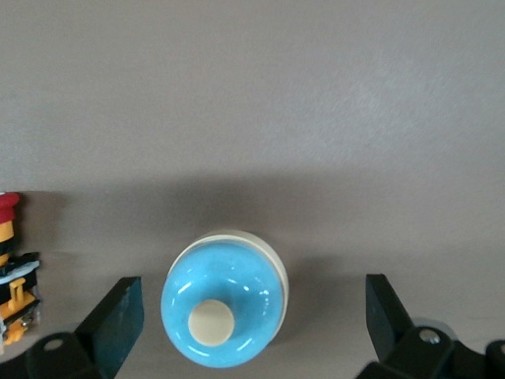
For the jaws to point directly at the cream button near x=225, y=312, the camera frame direction is down.
The left-right offset of the cream button near x=225, y=312 with respect to the end effector is 12 mm to the left.
